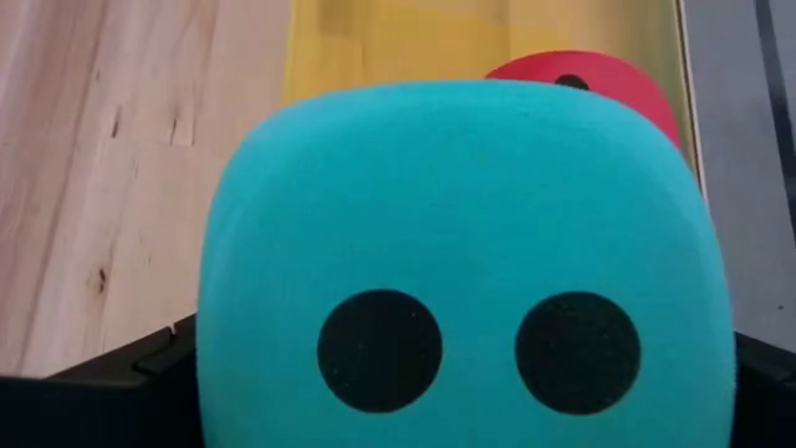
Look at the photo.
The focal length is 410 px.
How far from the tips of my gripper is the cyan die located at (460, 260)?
approx 56 mm

